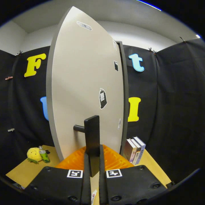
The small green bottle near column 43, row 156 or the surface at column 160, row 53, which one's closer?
small green bottle near column 43, row 156
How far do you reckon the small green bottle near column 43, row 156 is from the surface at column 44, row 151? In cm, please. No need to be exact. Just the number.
5
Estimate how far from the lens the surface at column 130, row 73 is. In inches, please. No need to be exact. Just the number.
38
